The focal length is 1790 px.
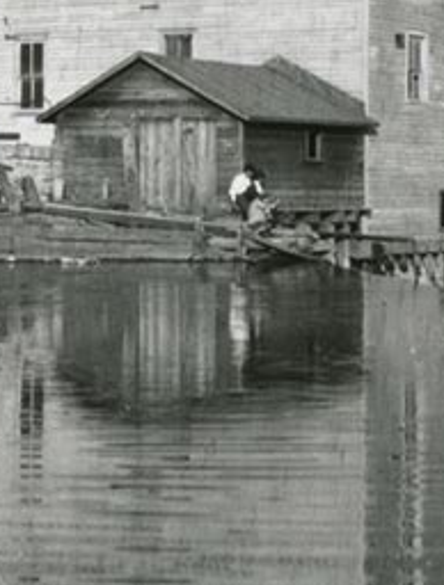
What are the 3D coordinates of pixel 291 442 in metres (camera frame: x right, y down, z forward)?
(0.46, 0.98, 11.86)

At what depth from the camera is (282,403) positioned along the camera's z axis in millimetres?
14073

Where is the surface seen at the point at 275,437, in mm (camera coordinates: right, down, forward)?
(359, 967, 12098)

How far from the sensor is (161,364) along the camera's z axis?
1694 cm

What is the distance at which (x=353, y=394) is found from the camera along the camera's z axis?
1475 cm

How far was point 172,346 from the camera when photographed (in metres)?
18.8

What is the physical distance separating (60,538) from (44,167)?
28.6 m

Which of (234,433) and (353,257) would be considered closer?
(234,433)

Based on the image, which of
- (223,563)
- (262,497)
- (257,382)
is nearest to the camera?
(223,563)

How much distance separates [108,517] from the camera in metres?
9.03

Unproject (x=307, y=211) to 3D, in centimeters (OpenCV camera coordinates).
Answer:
(166, -157, 3459)

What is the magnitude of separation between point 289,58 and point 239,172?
149 inches

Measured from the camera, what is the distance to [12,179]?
35.9m

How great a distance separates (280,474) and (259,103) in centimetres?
2380

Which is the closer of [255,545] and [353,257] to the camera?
[255,545]

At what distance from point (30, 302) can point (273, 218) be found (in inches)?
366

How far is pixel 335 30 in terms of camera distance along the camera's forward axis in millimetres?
36070

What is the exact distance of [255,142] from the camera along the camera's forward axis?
34.0 m

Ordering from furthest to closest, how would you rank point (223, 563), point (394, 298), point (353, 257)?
point (353, 257), point (394, 298), point (223, 563)

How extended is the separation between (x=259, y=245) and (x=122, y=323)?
35.4 feet

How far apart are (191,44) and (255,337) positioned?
62.1 feet

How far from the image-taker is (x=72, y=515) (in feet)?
29.8

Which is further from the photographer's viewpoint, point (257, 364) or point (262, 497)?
point (257, 364)
